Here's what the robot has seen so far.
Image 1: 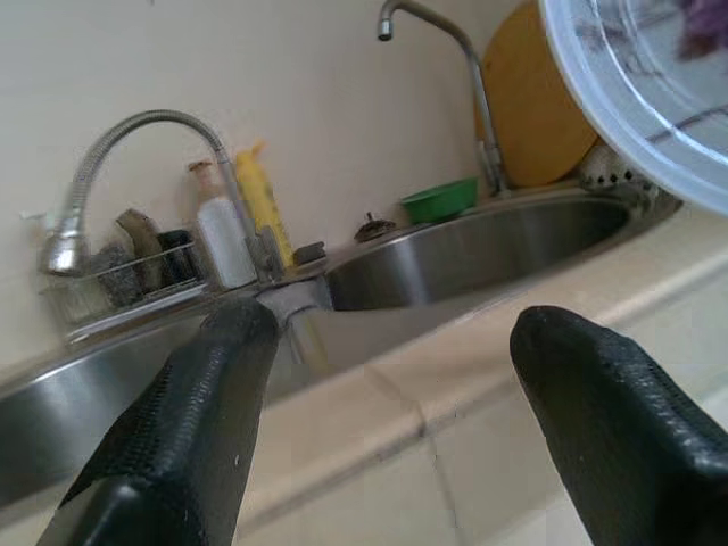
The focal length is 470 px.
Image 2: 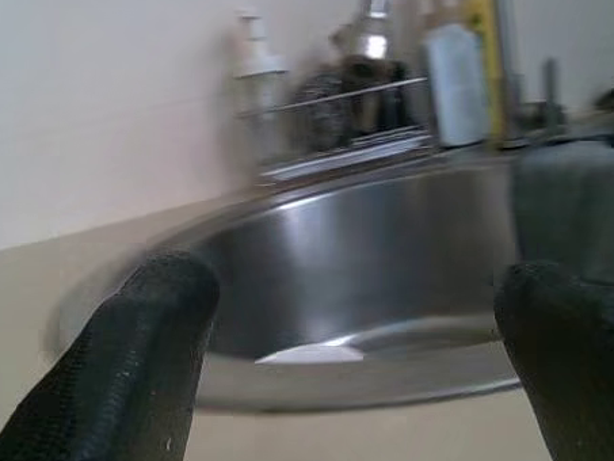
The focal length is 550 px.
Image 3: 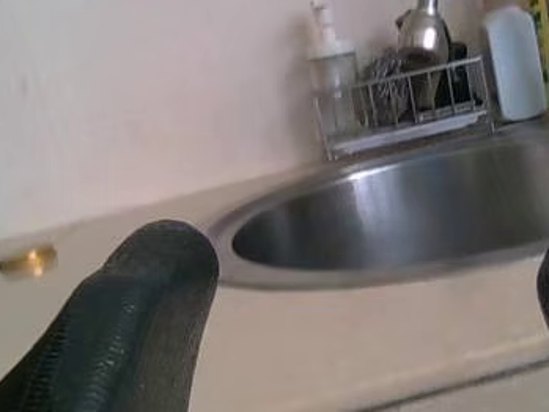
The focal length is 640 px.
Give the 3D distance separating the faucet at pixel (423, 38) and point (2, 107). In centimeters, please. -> 52.0cm
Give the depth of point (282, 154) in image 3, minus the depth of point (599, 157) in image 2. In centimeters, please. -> 35.4cm
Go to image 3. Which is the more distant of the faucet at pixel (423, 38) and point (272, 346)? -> the faucet at pixel (423, 38)
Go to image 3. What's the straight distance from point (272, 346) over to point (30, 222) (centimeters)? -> 59.6cm
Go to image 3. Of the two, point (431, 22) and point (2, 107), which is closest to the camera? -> point (431, 22)
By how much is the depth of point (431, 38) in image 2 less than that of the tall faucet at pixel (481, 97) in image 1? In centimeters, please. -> 22.0cm
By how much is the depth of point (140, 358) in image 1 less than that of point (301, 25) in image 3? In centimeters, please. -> 15.2cm
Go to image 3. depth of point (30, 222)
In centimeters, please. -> 80.6cm
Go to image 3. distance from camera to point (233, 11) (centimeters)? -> 76.3cm
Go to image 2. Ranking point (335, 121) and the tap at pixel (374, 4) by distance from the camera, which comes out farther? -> point (335, 121)
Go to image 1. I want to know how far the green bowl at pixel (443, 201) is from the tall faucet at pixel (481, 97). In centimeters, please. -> 22.5cm
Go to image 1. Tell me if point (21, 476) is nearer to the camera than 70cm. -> yes
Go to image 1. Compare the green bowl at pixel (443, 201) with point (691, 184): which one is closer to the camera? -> point (691, 184)
